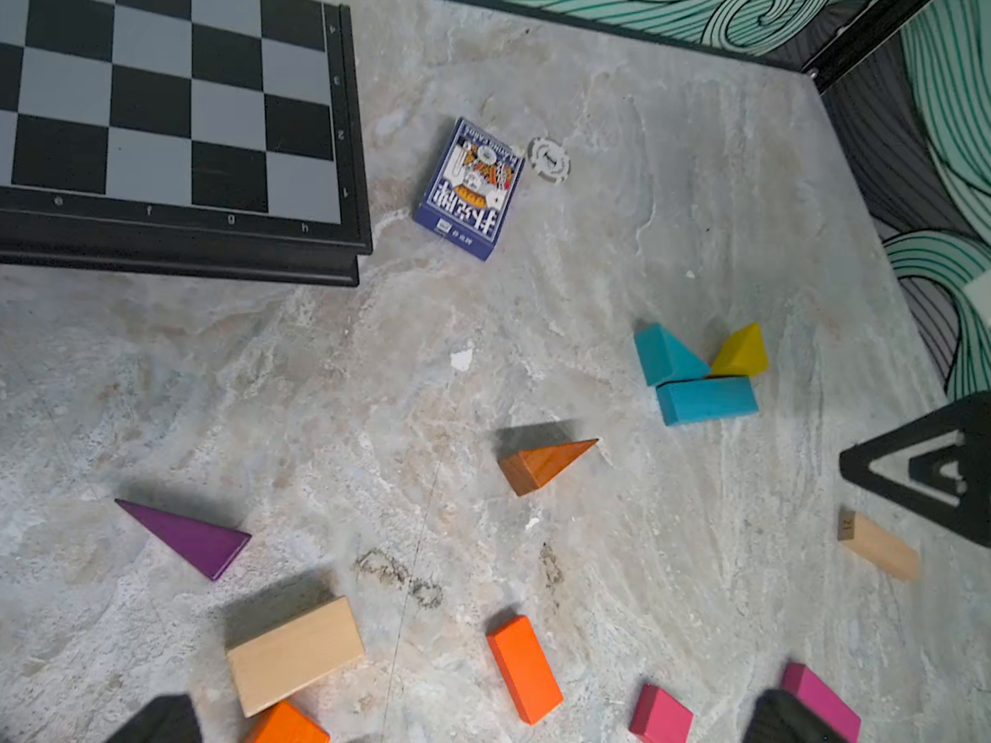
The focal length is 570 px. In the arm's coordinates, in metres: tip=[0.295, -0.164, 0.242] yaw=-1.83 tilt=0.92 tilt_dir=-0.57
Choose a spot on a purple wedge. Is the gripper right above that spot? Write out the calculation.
Purple wedge: at (190, 539)
Spot straight below the gripper: (307, 668)
Gap right in the image ≈ -0.058 m
Gap up in the image ≈ 0.053 m
Image right, in the arm's axes = (cos(yaw), sin(yaw)) = (cos(-1.83), sin(-1.83)) = (-0.256, -0.967)
Image up, in the arm's axes = (-sin(yaw), cos(yaw)) = (0.967, -0.256)
Move = gap right · image right + gap up · image up = -0.058 · (-0.256, -0.967) + 0.053 · (0.967, -0.256) = (0.066, 0.043) m
New position = tip + move = (0.295, -0.164) + (0.066, 0.043) = (0.361, -0.121) m
Distance to move = √(0.066² + 0.043²) = 0.079 m
Lined up (within 0.02 m)? 0.079 ≥ 0.02, so no
